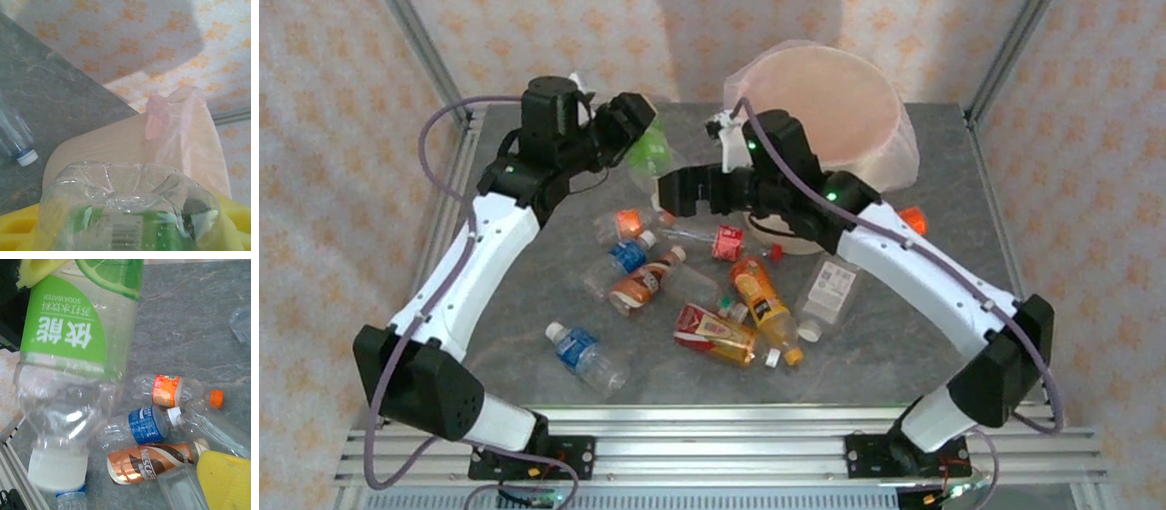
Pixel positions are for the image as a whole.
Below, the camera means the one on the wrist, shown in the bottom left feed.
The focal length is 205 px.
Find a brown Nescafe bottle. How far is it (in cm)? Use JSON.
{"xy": [151, 460], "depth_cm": 32.3}
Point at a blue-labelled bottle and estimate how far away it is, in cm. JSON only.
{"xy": [148, 423], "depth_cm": 34.6}
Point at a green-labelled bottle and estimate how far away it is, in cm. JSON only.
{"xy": [78, 337], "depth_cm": 9.7}
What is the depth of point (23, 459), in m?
0.564
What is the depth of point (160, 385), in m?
0.371
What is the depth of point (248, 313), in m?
0.346
